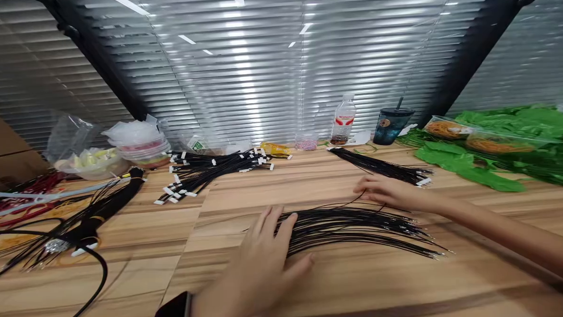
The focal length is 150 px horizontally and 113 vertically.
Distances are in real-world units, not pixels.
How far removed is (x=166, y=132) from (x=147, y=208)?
31.9 cm

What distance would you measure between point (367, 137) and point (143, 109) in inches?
31.06

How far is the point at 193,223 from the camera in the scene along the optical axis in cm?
28.6

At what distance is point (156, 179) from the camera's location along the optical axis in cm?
42.4

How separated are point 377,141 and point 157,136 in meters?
0.76

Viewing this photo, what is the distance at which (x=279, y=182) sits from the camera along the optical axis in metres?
0.38

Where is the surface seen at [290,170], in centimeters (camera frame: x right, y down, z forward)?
(2.4, 4.6, 42.8)

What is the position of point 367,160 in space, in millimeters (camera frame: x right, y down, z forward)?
(248, 8, 451)

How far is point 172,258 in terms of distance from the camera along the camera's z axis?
23.1 centimetres

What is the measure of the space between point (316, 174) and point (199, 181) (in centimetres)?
31.9

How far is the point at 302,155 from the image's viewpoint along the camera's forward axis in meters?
0.52

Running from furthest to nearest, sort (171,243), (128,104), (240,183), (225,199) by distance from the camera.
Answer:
(128,104) > (240,183) > (225,199) > (171,243)

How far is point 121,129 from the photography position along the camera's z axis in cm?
40.0

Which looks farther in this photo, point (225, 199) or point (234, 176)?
point (234, 176)

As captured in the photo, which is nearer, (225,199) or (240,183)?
(225,199)

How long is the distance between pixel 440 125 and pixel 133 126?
3.245 ft

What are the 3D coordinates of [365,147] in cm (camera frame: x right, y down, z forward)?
(29.4, -5.0, 54.2)

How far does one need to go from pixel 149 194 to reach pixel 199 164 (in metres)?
0.16

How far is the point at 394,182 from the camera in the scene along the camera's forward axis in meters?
0.29

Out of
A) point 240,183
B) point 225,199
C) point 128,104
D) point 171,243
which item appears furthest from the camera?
point 128,104

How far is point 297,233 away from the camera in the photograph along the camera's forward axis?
260 mm

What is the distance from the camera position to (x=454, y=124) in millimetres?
521
